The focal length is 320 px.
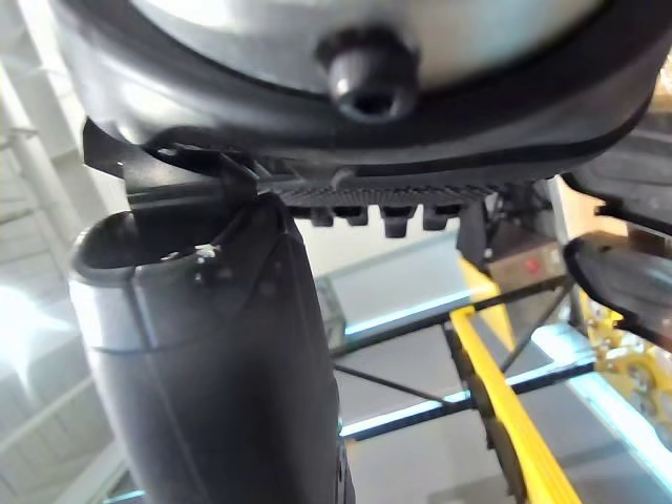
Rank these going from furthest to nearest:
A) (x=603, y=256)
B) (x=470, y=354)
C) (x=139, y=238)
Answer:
(x=470, y=354)
(x=603, y=256)
(x=139, y=238)

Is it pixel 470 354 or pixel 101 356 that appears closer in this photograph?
pixel 101 356

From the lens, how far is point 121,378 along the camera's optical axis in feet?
0.201

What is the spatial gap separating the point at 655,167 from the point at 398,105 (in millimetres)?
474

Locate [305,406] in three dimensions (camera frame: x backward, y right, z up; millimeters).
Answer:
(-73, -9, -35)

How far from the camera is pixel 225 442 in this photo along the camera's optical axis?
0.063 metres

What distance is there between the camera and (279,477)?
2.64 inches

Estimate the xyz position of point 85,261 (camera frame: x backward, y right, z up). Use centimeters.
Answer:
(-6.2, -5.0, -0.1)

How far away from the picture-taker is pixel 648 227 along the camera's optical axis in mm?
385

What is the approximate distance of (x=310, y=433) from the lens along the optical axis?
7.5 cm

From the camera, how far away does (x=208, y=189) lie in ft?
0.208

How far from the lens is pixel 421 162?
6.1cm

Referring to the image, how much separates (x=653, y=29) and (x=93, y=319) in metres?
0.102

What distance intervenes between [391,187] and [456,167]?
0.016 metres

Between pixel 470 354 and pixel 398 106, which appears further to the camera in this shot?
pixel 470 354

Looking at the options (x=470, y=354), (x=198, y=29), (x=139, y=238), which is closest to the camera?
(x=198, y=29)

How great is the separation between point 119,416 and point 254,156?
0.060 m

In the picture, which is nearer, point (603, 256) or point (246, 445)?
point (246, 445)

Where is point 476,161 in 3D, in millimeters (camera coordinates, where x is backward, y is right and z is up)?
(-61, 26, 18)

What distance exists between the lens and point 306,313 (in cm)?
7.8

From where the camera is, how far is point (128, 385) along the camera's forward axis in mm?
62

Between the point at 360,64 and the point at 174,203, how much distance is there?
1.79 inches

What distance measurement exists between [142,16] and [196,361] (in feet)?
0.186
